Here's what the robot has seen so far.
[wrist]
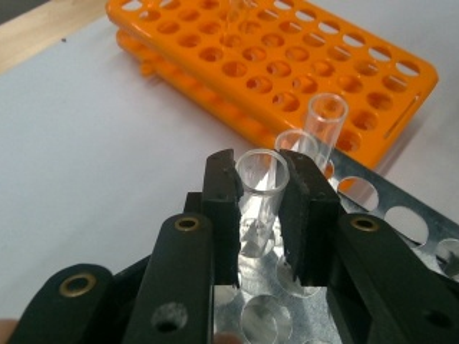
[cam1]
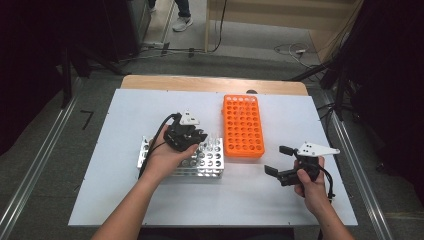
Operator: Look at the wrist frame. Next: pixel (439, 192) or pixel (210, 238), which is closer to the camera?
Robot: pixel (210, 238)
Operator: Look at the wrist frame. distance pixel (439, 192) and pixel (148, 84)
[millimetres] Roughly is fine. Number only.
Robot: 247
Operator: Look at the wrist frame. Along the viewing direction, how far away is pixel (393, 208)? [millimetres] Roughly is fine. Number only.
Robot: 143
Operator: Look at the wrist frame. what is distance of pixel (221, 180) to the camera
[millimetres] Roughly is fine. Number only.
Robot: 90
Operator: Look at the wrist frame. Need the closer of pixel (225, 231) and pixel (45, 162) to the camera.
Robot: pixel (225, 231)
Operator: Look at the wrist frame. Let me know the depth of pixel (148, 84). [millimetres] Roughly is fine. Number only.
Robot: 273
